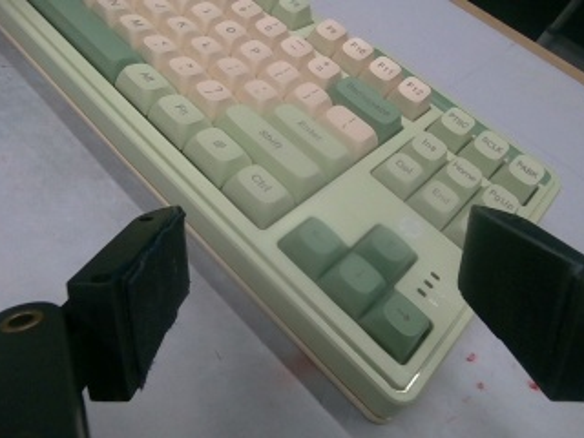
Suppose the picture is rotated 270 degrees counterclockwise. Is the green space bar then in the bottom or top half?
top
If paper is unrolled rightward across the image from beyond both, which of the green space bar or the Ctrl key at (x=254, y=190) vanishes under it second?
the Ctrl key
